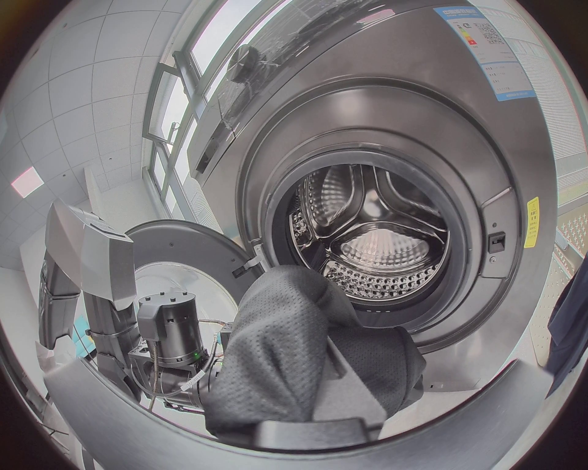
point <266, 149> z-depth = 9 inches
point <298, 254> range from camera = 15 inches
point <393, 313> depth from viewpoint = 10 inches
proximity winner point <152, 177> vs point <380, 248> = point <380, 248>
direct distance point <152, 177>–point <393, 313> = 186 inches
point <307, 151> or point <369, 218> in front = point <307, 151>
